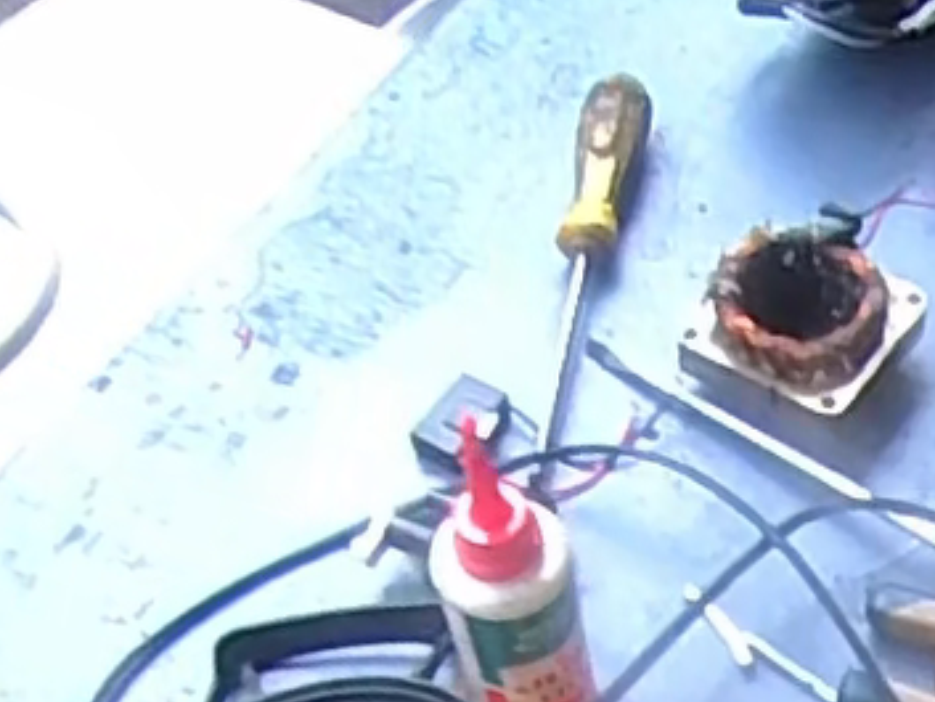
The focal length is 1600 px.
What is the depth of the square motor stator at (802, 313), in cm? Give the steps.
Edge pixels: (722, 256), (909, 344)
Real size parallel to the image plane ≈ 8.2 cm
Size in pixels = √((909 - 722)² + (344 - 256)²) = 207 px
Distance from the camera = focal length × real size / size in pixels = 1600 × 8.2 / 207 = 63.4 cm
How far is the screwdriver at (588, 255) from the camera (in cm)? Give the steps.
Edge pixels: (622, 73), (545, 500)
Real size parallel to the image plane ≈ 18.2 cm
Size in pixels = √((622 - 545)² + (500 - 73)²) = 434 px
Distance from the camera = focal length × real size / size in pixels = 1600 × 18.2 / 434 = 67.1 cm
